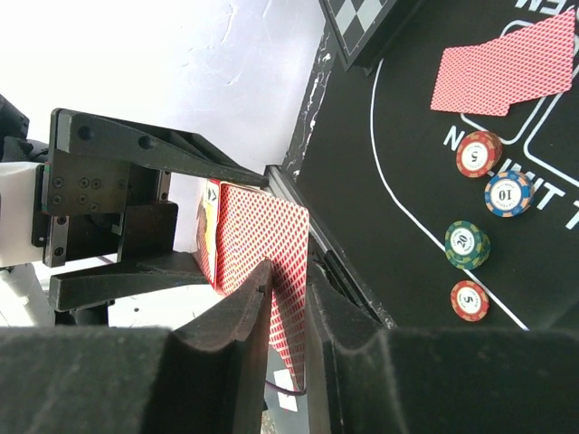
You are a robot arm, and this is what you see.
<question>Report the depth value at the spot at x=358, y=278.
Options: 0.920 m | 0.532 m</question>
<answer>0.532 m</answer>
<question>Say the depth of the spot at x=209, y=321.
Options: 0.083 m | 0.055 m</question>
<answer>0.083 m</answer>
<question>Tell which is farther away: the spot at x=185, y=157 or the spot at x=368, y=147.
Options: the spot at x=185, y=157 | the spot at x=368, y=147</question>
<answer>the spot at x=368, y=147</answer>
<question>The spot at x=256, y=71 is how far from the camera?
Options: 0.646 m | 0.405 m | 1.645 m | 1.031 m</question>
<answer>0.646 m</answer>
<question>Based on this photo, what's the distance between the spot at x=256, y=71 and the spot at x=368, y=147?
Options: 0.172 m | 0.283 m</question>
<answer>0.283 m</answer>
